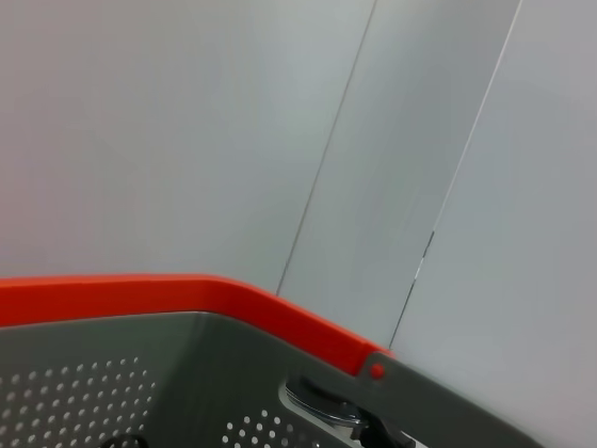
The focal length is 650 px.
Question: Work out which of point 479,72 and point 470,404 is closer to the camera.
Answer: point 470,404

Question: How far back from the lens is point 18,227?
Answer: 38.4 cm

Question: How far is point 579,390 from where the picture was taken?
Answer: 88.5 cm

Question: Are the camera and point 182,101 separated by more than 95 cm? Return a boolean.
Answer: false

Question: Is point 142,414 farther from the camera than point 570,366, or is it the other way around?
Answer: point 570,366

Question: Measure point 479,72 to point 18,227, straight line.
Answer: 66.9 cm

